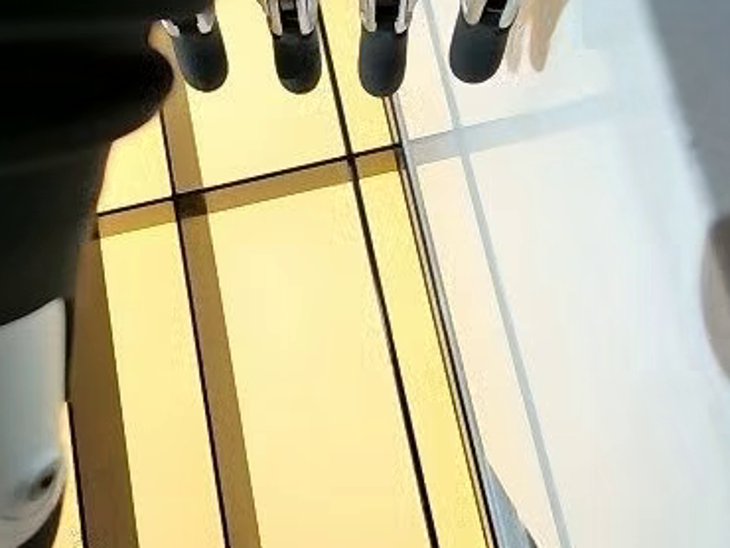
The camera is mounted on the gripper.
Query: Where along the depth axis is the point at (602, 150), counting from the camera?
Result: about 5.5 in
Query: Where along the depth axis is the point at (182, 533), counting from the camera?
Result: about 34.7 in
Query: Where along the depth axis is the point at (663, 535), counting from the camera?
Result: about 6.8 in
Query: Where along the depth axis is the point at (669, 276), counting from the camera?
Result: about 4.9 in
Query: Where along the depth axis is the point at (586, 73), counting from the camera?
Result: about 5.4 in
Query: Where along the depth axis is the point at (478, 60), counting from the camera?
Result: about 6.0 in
